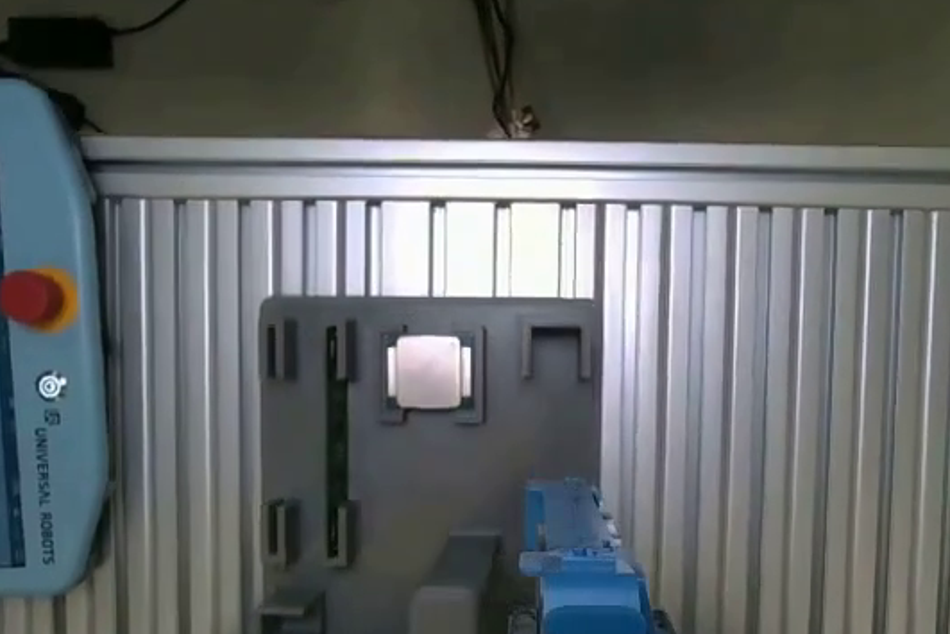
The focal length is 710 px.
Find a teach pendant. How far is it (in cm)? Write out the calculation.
Position in the image: (16, 334)
Edge pixels: (35, 86), (35, 595)
Apparent size = 595 - 86 = 509 px
True size ~ 29.1 cm
Distance from the camera = focal length * true size / apparent size = 710 * 29.1 / 509 = 40.6 cm
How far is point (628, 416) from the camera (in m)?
0.43
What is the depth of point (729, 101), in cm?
122.1
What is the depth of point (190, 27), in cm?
123.2
